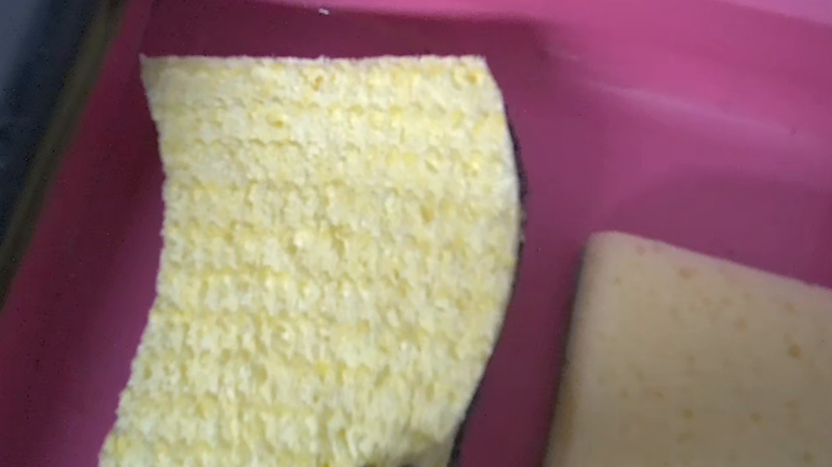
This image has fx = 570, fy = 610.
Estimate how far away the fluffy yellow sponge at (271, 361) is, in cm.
10.1
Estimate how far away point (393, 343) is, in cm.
9.4
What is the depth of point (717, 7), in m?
0.093
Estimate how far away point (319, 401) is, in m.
0.094
